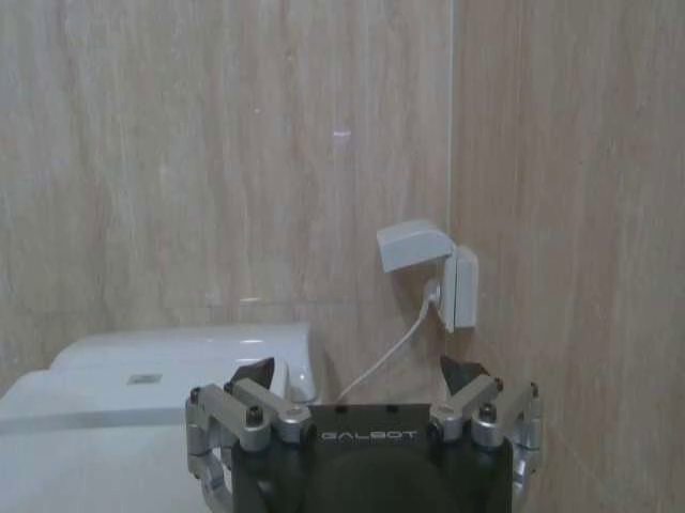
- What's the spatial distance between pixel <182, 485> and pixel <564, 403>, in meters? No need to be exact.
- Around 0.39 meters.
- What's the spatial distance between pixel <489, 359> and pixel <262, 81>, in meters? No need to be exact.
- Around 0.53 meters.
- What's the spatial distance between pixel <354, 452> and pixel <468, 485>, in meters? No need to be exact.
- Around 0.04 meters.
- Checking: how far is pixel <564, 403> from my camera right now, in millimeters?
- 345 millimeters.
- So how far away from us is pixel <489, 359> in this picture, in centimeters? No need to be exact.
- Roughly 52 centimeters from the viewpoint.
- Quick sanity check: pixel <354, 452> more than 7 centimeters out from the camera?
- Yes
